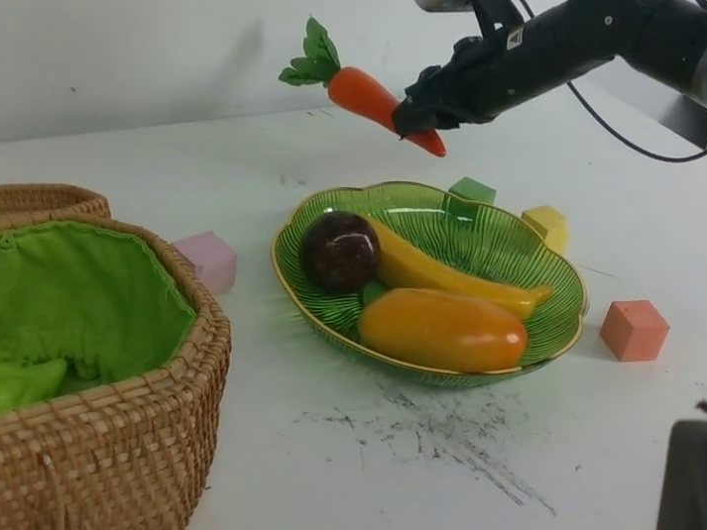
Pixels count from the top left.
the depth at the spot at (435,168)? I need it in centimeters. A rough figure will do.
It's about 93 centimeters away.
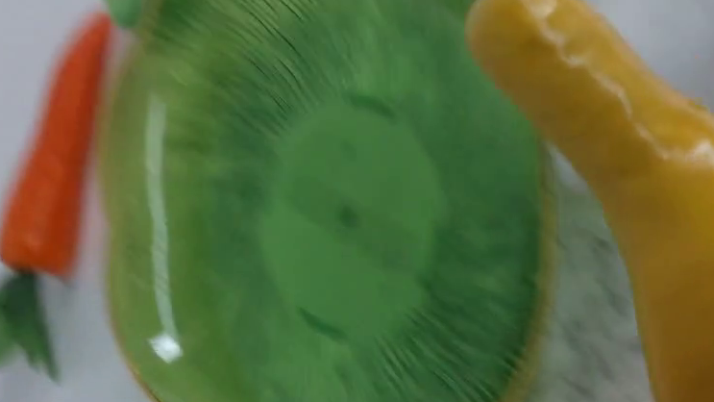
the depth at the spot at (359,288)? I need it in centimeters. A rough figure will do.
It's about 40 centimeters away.
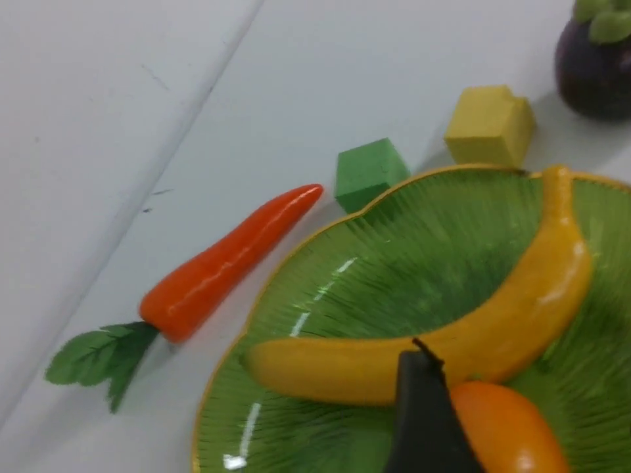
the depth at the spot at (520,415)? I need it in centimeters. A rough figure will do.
It's about 21 centimeters away.
